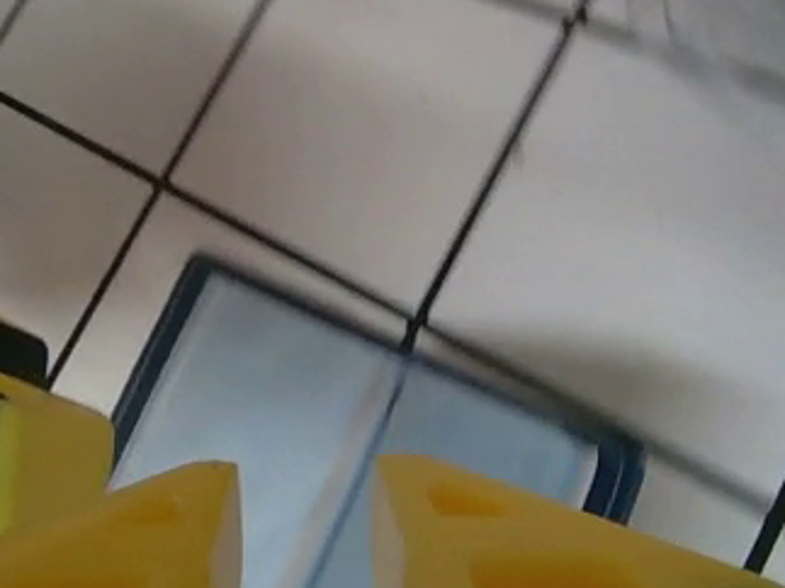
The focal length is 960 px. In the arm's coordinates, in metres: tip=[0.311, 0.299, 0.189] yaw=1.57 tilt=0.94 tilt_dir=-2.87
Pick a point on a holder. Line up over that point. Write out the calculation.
Holder: at (348, 448)
Going straight down, the gripper lands at: (550, 557)
Error right in the picture ≈ -0.050 m
Error up in the picture ≈ 0.029 m
Picture right, in the arm's axes = (cos(yaw), sin(yaw)) = (cos(1.57), sin(1.57)) = (0.001, 1.000)
Picture up, in the arm's axes = (-sin(yaw), cos(yaw)) = (-1.000, 0.001)
Move = error right × picture right + error up × picture up = -0.050 × (0.001, 1.000) + 0.029 × (-1.000, 0.001) = (-0.029, -0.050) m
New position = tip + move = (0.311, 0.299) + (-0.029, -0.050) = (0.282, 0.249) m
Length of the move = √((-0.029)² + (-0.050)²) = 0.058 m
Lined up before moving (within 0.02 m)? 0.058 ≥ 0.02, so no
